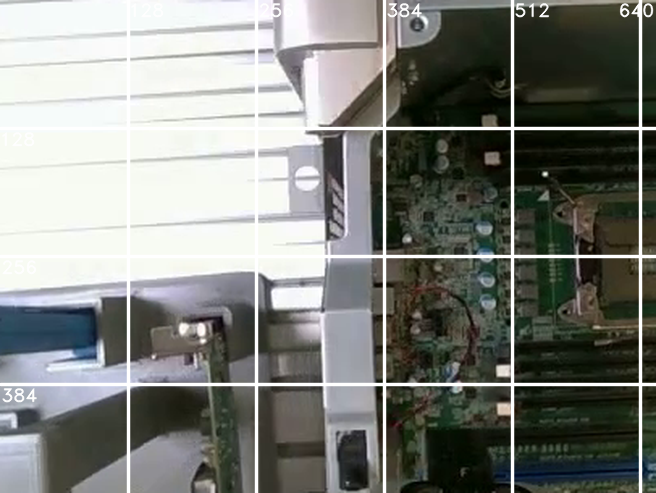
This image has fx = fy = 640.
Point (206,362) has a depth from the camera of 304 mm.
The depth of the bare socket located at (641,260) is 343 mm.
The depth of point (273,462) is 377 mm.
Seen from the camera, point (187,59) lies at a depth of 398 mm.
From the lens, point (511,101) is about 354 mm away.
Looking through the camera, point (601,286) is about 345 mm away.
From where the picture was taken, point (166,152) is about 396 mm away.
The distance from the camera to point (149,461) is 376 mm.
